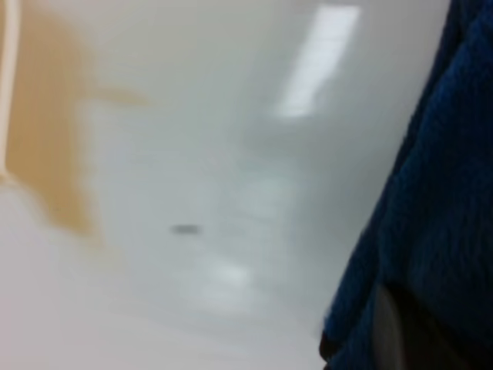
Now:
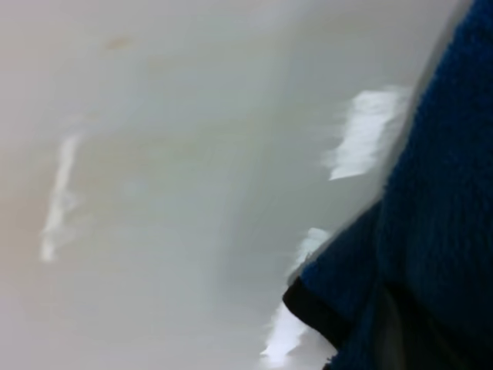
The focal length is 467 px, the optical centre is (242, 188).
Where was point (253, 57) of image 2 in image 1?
out of view
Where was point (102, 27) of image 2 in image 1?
out of view
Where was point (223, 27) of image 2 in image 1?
out of view
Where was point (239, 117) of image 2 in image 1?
out of view
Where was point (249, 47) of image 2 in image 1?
out of view
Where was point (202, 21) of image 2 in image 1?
out of view
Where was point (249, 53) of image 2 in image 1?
out of view
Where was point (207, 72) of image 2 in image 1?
out of view
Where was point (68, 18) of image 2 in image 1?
out of view
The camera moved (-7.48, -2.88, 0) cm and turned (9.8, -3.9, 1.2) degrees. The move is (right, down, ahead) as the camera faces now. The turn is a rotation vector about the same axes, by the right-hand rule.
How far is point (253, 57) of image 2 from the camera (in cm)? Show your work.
Match in image 1: out of view, so can't triangulate
Estimated depth ≈ 13.4 cm
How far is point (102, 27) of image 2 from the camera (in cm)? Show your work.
Match in image 1: out of view, so can't triangulate
Estimated depth ≈ 14.2 cm
